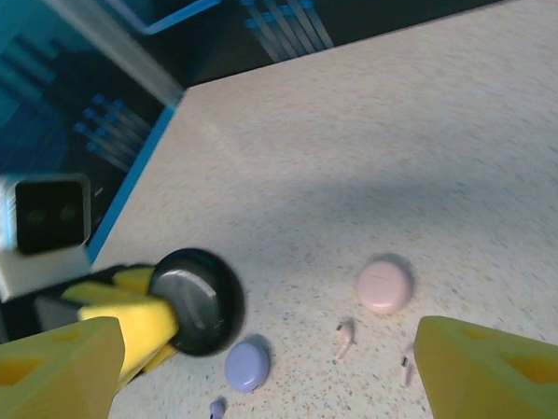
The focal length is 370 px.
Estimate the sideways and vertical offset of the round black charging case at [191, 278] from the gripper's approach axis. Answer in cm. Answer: left by 3.2, down by 2.7
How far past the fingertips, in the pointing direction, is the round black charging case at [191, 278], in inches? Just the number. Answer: 2.2
